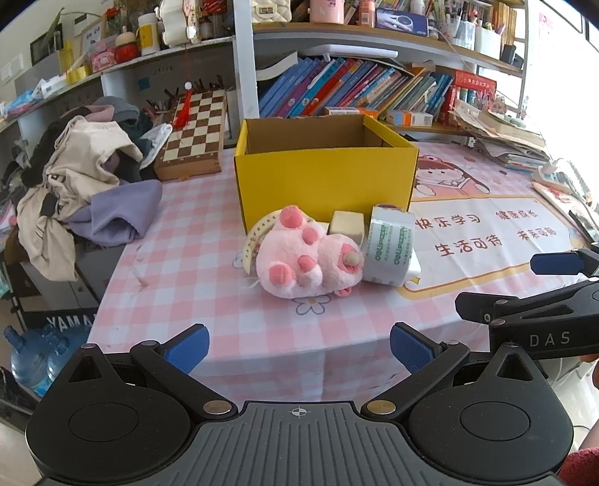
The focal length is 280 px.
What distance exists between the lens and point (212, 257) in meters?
0.352

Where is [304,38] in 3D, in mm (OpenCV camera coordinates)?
(11, -709, 698)

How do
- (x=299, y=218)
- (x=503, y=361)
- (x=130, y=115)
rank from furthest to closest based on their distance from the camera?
(x=130, y=115)
(x=299, y=218)
(x=503, y=361)

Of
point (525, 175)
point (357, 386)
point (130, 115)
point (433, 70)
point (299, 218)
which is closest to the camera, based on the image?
point (299, 218)

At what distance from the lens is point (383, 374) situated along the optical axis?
28.7 cm

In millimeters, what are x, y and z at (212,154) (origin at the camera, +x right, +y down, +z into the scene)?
(-181, -211, 525)

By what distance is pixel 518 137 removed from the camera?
22.19 inches

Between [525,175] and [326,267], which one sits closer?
[326,267]

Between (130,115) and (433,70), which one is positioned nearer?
(130,115)

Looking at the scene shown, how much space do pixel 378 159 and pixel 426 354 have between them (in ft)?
0.953

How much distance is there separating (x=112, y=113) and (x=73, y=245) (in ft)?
1.010

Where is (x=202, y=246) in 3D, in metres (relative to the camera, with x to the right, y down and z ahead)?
(-0.136, -0.016, 0.369)

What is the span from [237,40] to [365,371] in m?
0.704

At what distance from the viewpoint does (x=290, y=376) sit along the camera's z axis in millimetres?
265

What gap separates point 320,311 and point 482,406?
0.235m

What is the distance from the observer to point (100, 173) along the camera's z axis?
0.383 meters

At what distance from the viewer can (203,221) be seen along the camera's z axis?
0.415 meters

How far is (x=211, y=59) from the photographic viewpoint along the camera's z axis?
2.389ft

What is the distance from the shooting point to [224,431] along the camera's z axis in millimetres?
51

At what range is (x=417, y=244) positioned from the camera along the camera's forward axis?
36.2 centimetres

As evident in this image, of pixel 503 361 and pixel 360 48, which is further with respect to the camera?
pixel 360 48

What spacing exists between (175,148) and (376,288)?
1.651 feet

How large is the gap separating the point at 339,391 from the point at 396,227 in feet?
0.638
